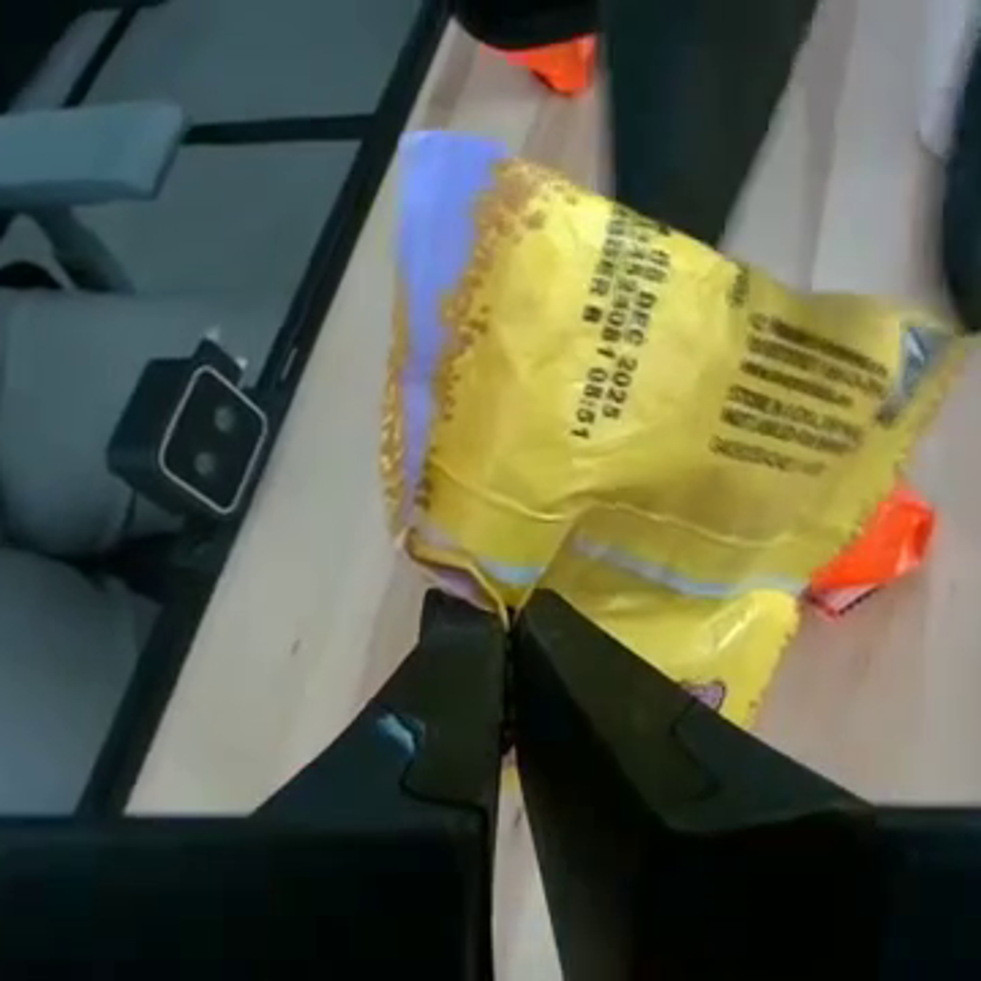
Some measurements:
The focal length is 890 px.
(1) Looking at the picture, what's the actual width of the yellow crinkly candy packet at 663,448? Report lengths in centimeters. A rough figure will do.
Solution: 4
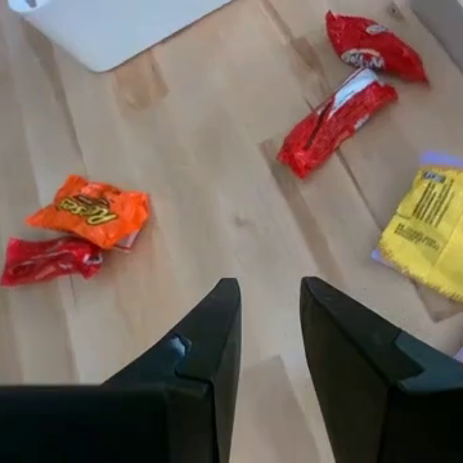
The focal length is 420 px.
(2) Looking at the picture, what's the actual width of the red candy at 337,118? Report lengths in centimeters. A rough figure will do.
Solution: 3
